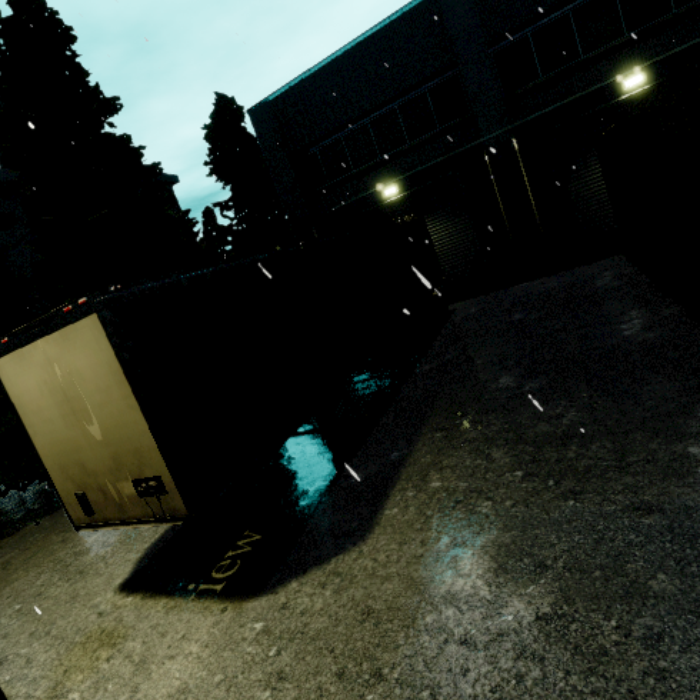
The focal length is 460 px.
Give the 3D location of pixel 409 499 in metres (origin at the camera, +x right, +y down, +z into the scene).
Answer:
(0.71, 1.86, 5.78)

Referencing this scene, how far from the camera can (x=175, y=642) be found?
183 inches

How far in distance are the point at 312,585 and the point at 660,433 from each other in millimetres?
4171

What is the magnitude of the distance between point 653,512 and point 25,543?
10.8 metres

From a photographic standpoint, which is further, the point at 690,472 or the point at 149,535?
the point at 149,535

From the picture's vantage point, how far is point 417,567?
179 inches

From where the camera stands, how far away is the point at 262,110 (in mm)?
18234

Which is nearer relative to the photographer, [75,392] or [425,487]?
[75,392]

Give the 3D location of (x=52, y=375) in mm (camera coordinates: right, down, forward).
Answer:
(-3284, 275, 4772)

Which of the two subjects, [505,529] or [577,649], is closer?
[577,649]

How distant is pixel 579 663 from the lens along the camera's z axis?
3183 millimetres

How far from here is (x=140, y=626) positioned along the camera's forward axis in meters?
5.08

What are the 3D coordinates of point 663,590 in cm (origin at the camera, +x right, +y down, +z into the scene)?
(224, 174, 351)

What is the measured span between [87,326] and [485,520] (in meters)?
4.51

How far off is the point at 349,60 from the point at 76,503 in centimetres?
1722

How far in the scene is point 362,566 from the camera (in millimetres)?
4844

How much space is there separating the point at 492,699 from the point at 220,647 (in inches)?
102

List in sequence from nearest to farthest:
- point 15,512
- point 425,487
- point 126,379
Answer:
point 126,379 → point 425,487 → point 15,512

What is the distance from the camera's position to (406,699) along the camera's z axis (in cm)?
330

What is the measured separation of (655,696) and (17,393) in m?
6.35

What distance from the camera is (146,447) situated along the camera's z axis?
4559 millimetres

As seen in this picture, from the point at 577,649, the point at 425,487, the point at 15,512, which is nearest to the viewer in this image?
the point at 577,649

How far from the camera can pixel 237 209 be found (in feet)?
70.0
